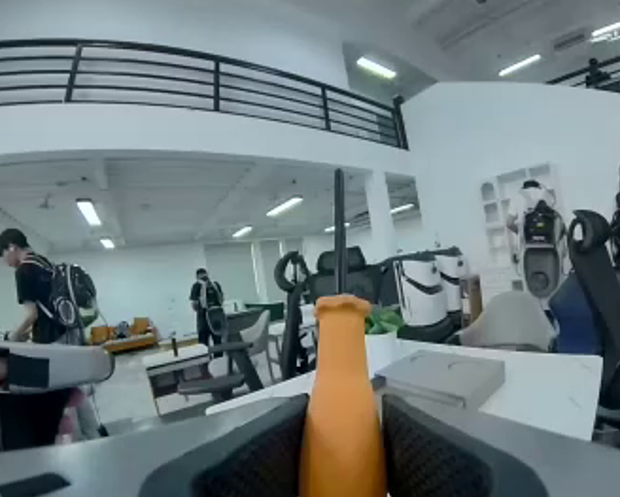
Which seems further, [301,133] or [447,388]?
[301,133]

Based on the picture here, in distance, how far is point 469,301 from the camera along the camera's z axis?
9.792 ft

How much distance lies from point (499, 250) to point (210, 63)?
4065 millimetres

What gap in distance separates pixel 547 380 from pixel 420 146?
165.42 inches

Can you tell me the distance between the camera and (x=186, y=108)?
2.568m

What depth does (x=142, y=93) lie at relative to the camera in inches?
99.70

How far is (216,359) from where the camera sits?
2034mm

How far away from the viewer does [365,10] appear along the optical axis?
421.3cm

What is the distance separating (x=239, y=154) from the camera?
111.15 inches

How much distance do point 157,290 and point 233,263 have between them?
1976 mm

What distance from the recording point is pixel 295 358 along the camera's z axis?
3.437 feet

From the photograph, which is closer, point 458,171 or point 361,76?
point 458,171

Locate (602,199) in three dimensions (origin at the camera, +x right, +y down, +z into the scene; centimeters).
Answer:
(301.2, -56.1, 204.0)

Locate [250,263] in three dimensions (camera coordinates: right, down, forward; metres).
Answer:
(-1.547, 0.385, 7.368)

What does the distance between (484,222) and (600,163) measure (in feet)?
4.993

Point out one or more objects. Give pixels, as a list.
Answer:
- orange-handled screwdriver [343,433]

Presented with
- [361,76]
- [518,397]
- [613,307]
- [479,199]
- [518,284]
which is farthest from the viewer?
[361,76]

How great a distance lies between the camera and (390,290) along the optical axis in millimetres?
3177
